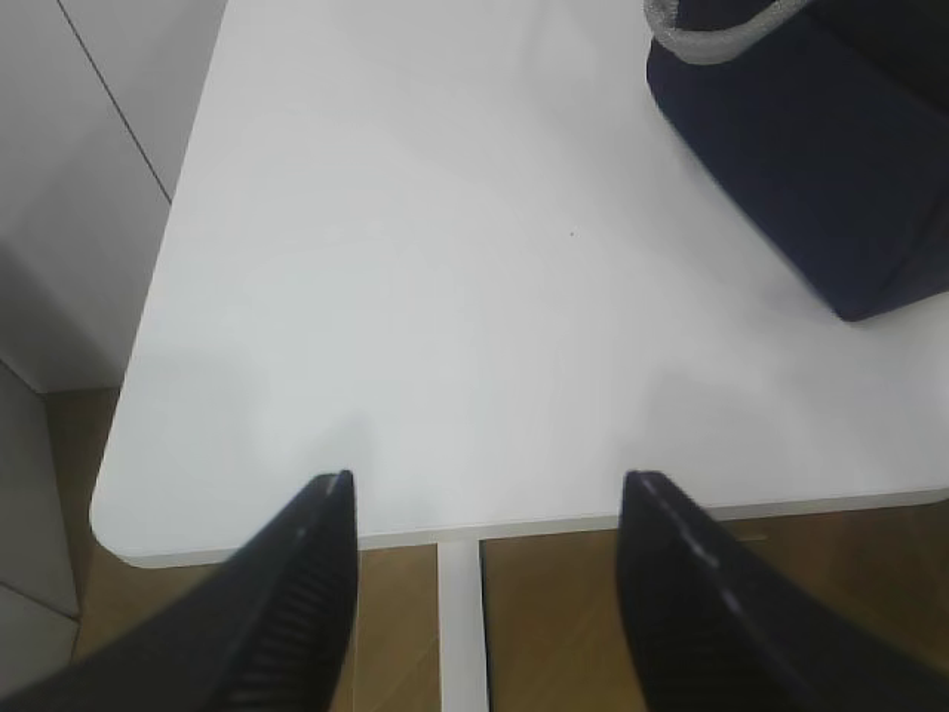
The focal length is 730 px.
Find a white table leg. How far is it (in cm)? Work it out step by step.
Location: (461, 625)
Endpoints: (439, 627), (482, 625)
Apparent span = √((482 - 439)² + (627 - 625)²) = 43 px
Real span ≈ 4.9 cm
Depth = focal length × real span / apparent span = 730 × 4.9 / 43 = 83.2 cm
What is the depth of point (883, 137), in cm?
30.7
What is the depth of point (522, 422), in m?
0.38
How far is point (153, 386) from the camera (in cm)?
41.2
